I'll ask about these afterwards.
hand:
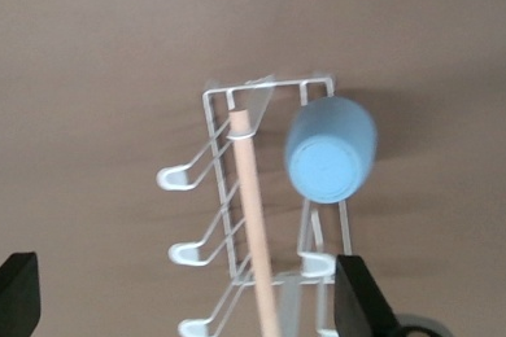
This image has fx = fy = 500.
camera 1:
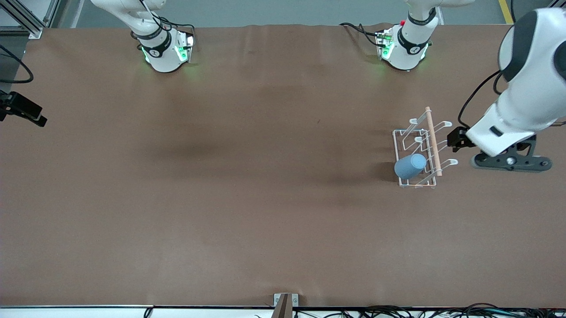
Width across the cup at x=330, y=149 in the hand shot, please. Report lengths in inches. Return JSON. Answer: {"result_in": 2.7}
